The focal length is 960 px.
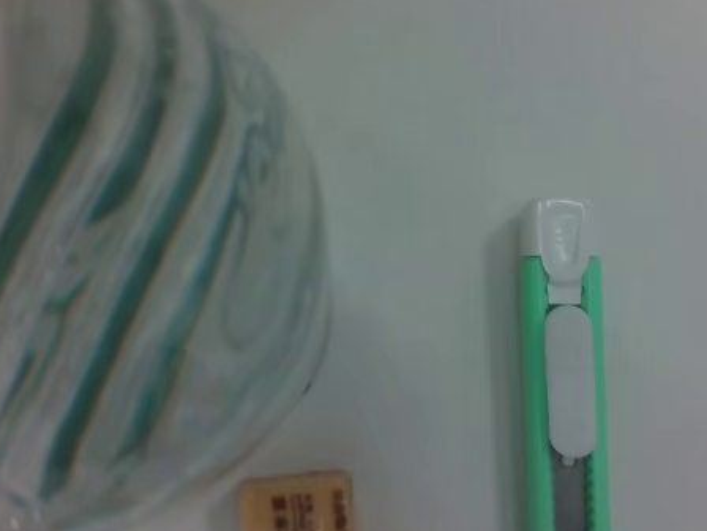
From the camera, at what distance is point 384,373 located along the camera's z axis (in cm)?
20.1

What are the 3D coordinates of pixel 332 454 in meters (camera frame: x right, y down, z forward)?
(-0.004, 0.039, 0.199)

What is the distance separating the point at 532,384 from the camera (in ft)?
0.639

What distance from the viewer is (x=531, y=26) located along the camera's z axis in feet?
0.690

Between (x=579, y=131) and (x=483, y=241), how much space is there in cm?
3.2

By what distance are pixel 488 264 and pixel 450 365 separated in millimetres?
23

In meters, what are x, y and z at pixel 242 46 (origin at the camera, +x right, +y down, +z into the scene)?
(-0.024, -0.048, 0.209)

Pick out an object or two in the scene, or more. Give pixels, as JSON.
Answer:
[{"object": "bottle", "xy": [87, 255]}]

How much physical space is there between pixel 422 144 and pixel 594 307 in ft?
0.163

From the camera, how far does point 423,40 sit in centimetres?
21.0

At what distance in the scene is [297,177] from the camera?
20.4 cm

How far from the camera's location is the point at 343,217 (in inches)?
8.06

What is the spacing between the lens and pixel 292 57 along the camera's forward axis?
20.9cm

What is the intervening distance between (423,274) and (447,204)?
16 mm

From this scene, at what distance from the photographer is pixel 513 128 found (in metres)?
0.208
